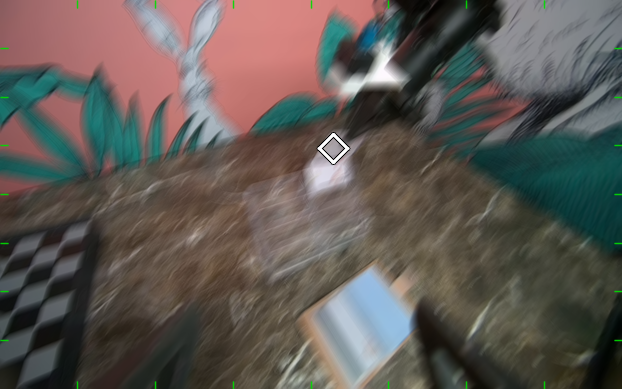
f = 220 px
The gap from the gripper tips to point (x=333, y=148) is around 11.1 in.
